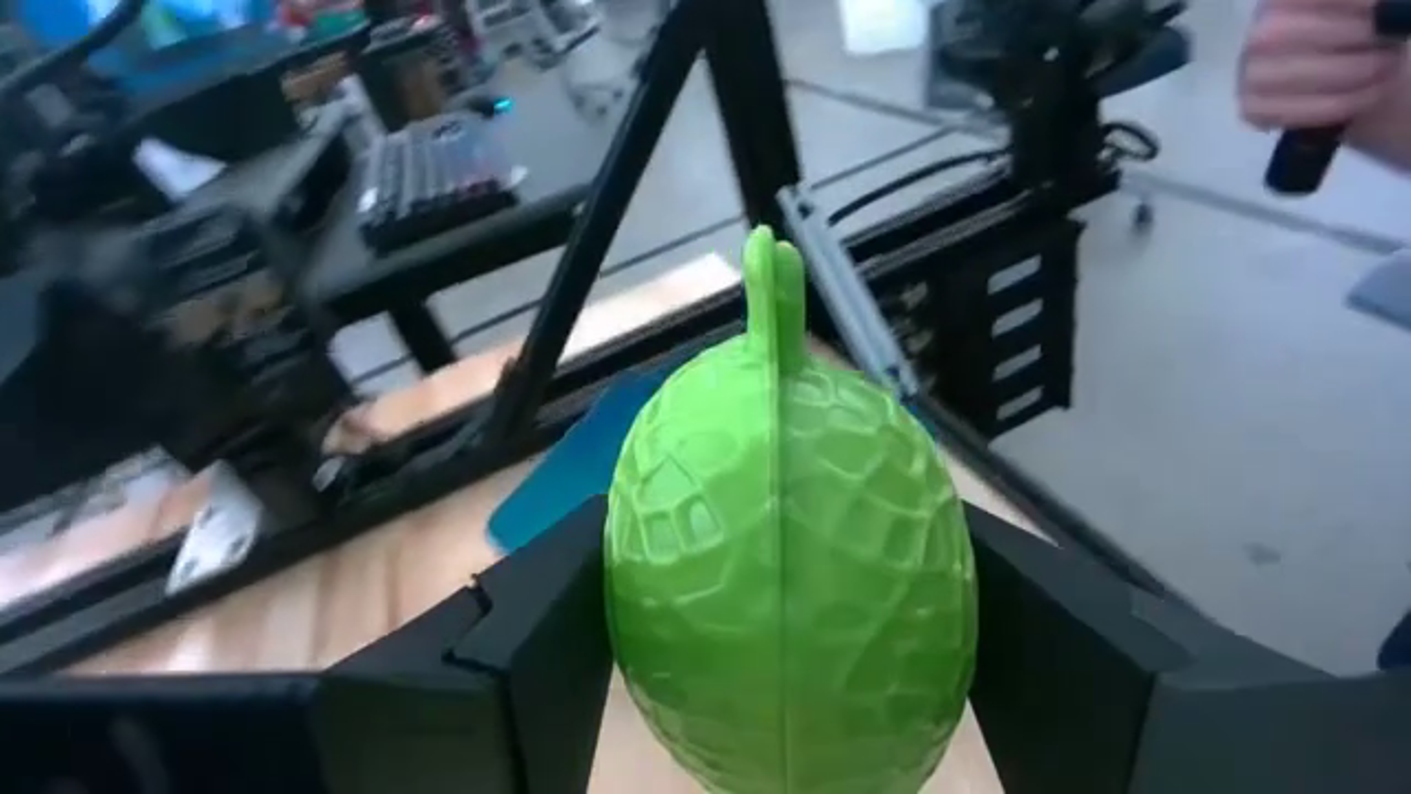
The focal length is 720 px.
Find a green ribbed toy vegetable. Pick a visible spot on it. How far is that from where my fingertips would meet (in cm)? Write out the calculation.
Where the fingertips would meet: pixel (777, 524), depth ≈ 11.0 cm
Green ribbed toy vegetable: pixel (790, 565), depth ≈ 7.4 cm
Forward = object depth - fingertip depth = 7.4 - 11.0 = -3.6 cm
Right of the fingertips ≈ -0.2 cm
Down from the fingertips ≈ -0.2 cm
Straight-line distance = √(forward² + right² + down²) = √((-3.6)² + (-0.2)² + (-0.2)²) = 3.6 cm
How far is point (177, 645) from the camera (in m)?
0.45
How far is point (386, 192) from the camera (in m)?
0.72
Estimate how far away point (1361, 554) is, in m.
1.12
